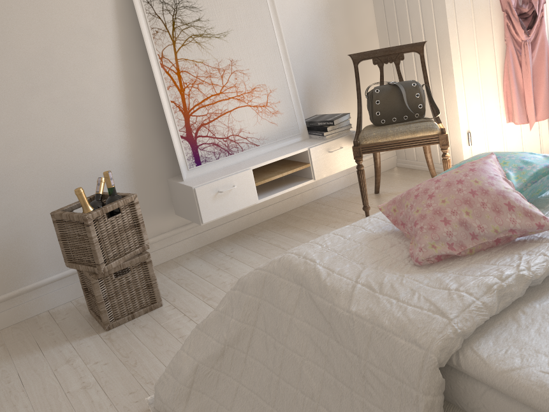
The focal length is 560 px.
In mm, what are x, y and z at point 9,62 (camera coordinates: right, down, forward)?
(-1232, -666, 2593)

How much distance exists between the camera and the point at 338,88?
12.1ft

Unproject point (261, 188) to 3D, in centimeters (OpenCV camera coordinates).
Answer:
(-7, -10, 329)

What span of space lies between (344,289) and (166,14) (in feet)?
6.79

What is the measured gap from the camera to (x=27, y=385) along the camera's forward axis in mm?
2260

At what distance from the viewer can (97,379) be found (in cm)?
220

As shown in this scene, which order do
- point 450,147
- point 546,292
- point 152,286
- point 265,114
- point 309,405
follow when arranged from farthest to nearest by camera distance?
1. point 450,147
2. point 265,114
3. point 152,286
4. point 309,405
5. point 546,292

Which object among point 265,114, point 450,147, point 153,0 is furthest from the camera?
point 450,147

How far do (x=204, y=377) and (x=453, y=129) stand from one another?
2.46 metres

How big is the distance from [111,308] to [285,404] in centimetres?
129

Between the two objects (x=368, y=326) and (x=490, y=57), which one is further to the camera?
(x=490, y=57)

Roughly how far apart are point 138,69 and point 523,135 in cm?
234

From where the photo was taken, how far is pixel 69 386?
2.19m

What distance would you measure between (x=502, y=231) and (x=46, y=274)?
2.25 meters

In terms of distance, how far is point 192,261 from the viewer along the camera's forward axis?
3.12 m

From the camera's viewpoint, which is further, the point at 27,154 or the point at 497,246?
the point at 27,154

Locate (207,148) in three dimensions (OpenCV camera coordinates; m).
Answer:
(-0.37, -0.31, 3.07)

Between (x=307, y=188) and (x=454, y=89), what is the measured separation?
1.11 metres

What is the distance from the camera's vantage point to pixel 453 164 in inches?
143

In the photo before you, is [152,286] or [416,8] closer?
[152,286]

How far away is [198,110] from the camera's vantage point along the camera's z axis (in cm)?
303

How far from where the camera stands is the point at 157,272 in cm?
307

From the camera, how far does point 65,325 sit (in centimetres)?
268
